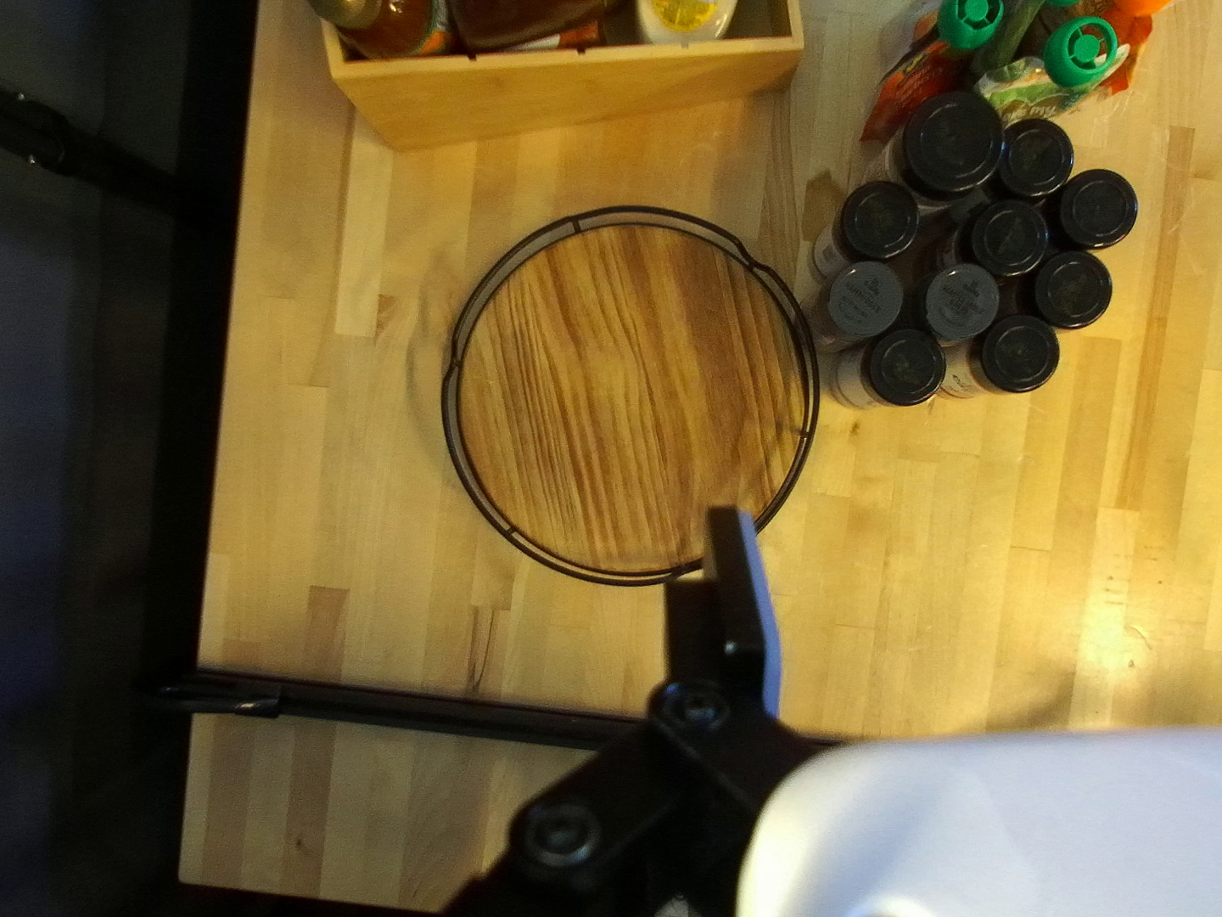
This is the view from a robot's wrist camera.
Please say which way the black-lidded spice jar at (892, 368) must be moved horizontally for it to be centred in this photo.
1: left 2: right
1
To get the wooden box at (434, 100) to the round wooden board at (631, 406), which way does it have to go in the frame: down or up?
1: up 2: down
2
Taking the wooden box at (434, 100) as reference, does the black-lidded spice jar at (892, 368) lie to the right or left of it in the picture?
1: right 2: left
1
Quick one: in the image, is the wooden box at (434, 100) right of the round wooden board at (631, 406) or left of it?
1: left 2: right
1
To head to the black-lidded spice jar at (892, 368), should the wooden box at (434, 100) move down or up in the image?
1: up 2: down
2
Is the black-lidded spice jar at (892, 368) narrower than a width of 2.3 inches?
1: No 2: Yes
2
